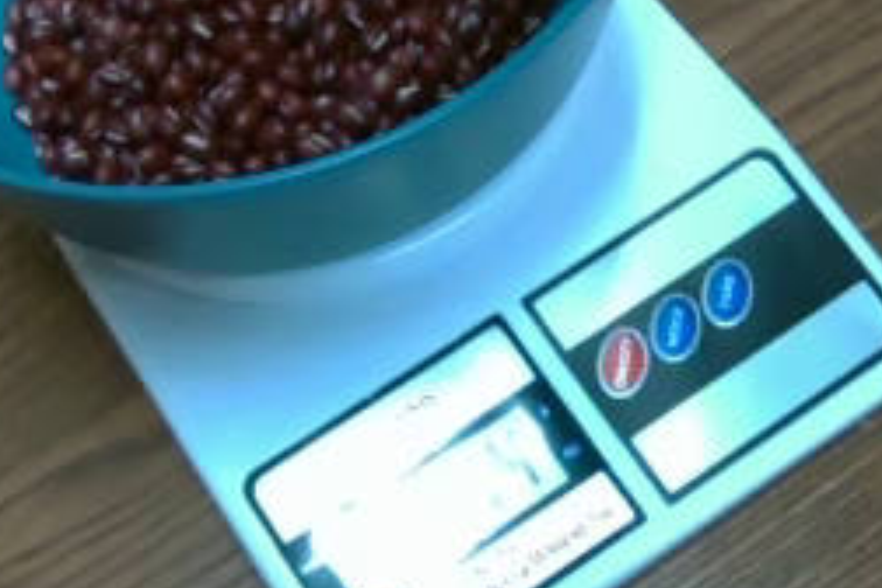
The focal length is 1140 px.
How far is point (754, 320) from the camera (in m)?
0.253
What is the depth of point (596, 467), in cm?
24.5
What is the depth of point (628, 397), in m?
0.249
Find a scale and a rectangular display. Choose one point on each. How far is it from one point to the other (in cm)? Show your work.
Scale: pixel (484, 404), depth: about 24.9 cm
Rectangular display: pixel (446, 498), depth: about 24.4 cm
Gap across the image: about 2.2 cm
Depth gap = 24.9 - 24.4 = 0.5 cm
Straight-line distance = sqrt(gap across the image^2 + depth gap^2) = sqrt(2.2^2 + 0.5^2) = 2.3 cm
